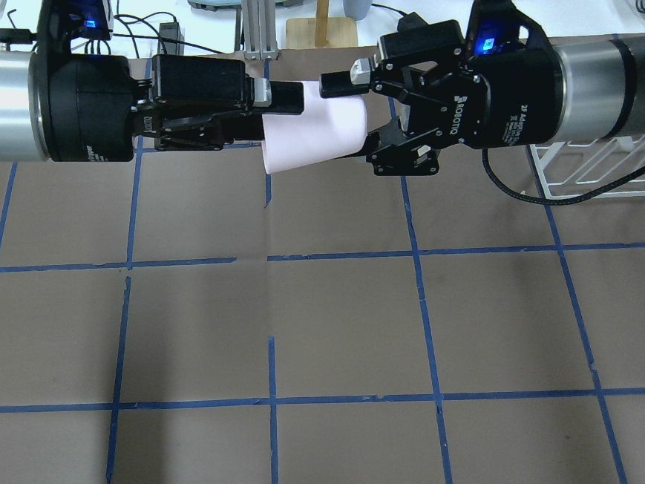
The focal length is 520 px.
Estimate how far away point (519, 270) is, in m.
0.848
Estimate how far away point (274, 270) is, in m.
0.872
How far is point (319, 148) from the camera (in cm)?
42.2
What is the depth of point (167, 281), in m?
0.874
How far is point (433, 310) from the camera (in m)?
0.830
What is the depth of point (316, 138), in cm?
41.4
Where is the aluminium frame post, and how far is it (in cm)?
(259, 16), 97.4 cm
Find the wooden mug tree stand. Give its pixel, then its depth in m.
(320, 30), 1.141 m
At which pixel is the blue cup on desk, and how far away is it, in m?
(355, 10), 1.181 m
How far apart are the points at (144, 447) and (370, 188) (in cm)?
57.6
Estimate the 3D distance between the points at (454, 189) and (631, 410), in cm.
42.8
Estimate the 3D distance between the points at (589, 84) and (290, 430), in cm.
57.5
